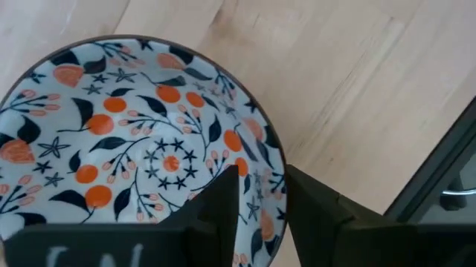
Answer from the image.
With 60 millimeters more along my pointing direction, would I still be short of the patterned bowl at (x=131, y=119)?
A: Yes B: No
B
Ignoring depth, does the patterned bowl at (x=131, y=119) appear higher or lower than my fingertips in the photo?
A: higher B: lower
A
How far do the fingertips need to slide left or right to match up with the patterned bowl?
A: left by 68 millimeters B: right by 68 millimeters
A
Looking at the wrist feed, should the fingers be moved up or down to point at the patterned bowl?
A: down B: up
B
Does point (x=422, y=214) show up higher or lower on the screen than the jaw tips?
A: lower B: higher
A
